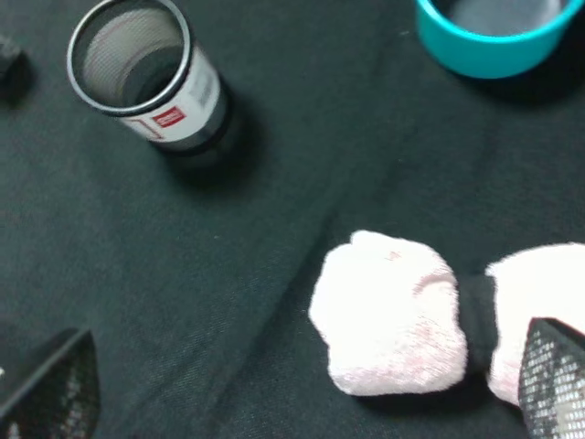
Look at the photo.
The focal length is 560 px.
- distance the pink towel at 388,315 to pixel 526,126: 19.1 cm
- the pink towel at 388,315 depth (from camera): 31.8 cm
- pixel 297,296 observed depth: 41.4 cm
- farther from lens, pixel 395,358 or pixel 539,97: pixel 539,97
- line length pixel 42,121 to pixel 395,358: 35.9 cm
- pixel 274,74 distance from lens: 45.4 cm
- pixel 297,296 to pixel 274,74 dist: 18.1 cm
